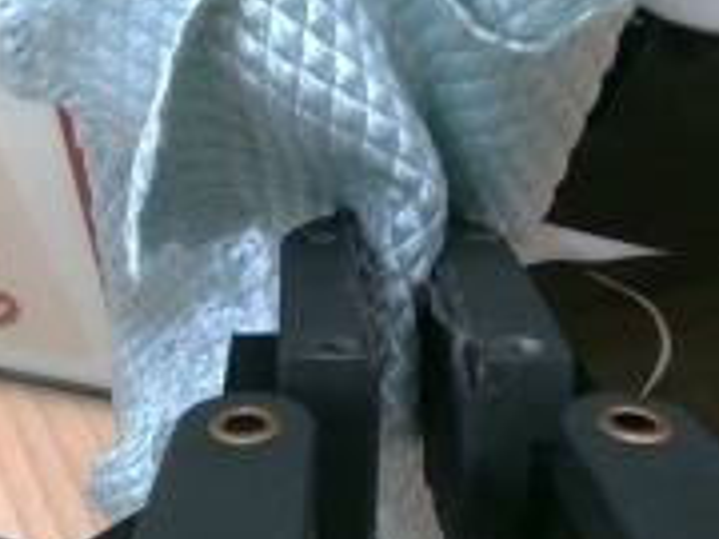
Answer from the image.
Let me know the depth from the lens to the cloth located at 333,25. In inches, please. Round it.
Approximately 3 inches.
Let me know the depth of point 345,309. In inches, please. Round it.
Approximately 3 inches.
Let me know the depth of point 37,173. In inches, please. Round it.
Approximately 5 inches.
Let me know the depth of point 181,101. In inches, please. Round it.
Approximately 3 inches.
